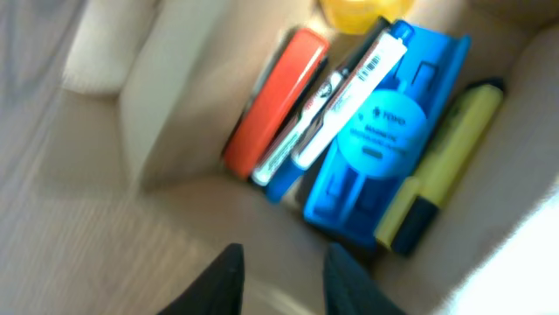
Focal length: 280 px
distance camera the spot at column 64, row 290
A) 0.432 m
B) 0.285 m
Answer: B
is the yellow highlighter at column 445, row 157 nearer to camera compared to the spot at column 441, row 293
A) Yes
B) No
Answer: B
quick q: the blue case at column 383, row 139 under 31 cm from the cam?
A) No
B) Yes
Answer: B
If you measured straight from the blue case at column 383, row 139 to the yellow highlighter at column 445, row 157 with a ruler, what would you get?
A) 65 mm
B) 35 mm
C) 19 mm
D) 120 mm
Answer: B
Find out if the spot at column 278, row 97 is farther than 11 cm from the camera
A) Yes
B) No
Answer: A
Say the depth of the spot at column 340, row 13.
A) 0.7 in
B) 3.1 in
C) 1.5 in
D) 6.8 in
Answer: D
